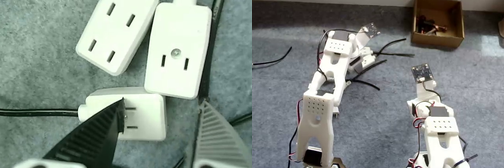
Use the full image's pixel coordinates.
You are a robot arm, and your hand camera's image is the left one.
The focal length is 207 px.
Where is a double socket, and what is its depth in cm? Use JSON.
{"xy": [117, 24], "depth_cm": 10.5}
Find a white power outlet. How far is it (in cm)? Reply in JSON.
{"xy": [178, 49], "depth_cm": 10.5}
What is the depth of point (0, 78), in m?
0.154
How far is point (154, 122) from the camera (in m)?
0.117
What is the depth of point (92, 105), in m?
0.125
